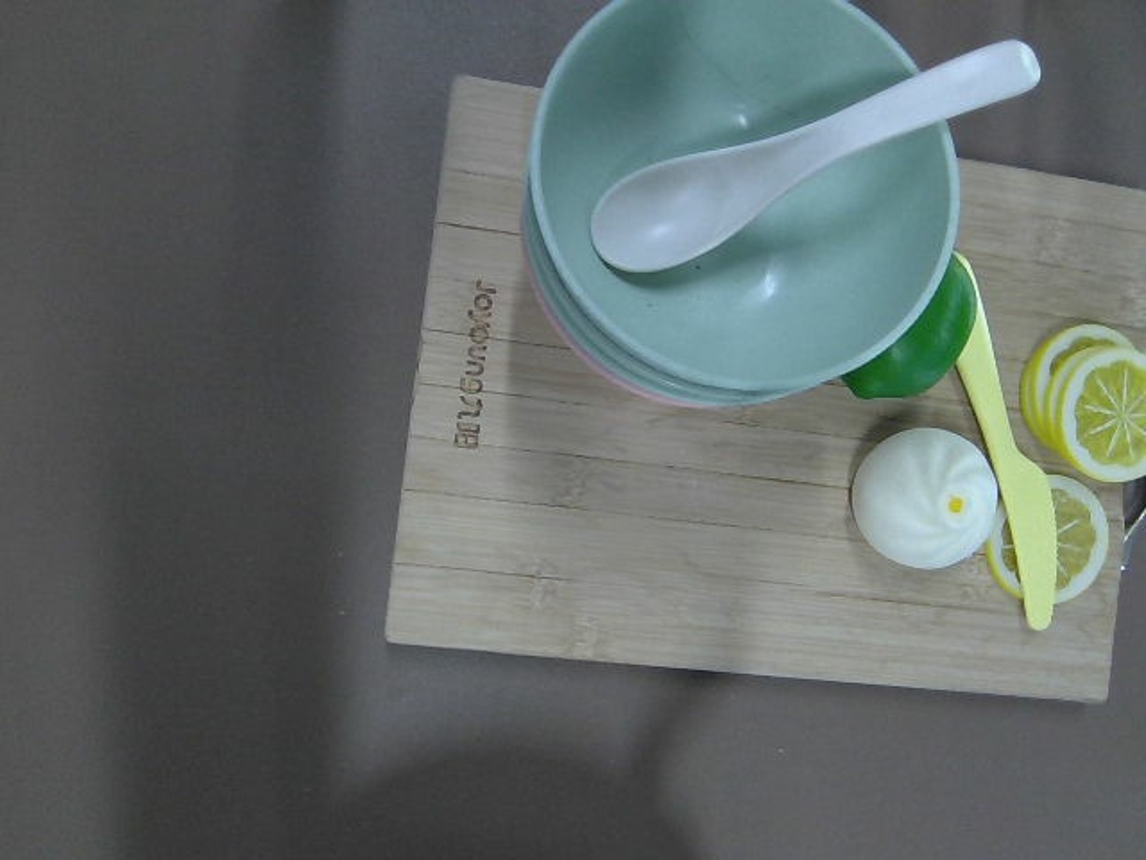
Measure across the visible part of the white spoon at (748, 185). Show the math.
Actual size ≈ 14.9 cm
Edges: (591, 241), (1037, 83)
Size in the image = √((1037 - 591)² + (241 - 83)²) = 473 px
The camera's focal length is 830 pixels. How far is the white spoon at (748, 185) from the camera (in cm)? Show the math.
Depth = focal length · actual size / size in the image = 830 · 14.9 / 473 = 26.1 cm
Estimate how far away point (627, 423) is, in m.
0.359
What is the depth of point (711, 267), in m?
0.308
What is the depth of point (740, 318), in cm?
30.4
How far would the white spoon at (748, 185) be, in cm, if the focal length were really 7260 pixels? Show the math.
Depth = focal length · actual size / size in the image = 7260 · 14.9 / 473 = 228.7 cm
